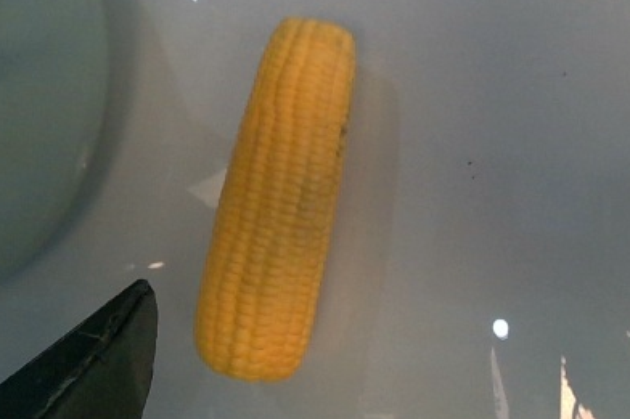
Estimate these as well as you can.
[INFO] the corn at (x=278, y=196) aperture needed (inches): 1.9
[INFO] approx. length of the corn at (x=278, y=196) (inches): 5.9
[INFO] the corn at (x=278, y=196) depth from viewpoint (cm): 25.4
